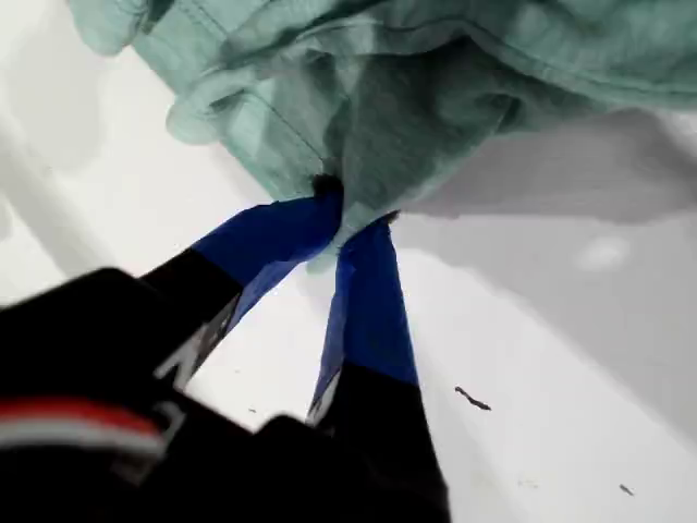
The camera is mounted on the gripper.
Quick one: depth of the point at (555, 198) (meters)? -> ~0.141m
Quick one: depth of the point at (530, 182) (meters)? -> ~0.142m
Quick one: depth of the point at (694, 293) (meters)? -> ~0.133m
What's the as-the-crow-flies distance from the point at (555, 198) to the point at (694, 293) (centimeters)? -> ~4.0cm
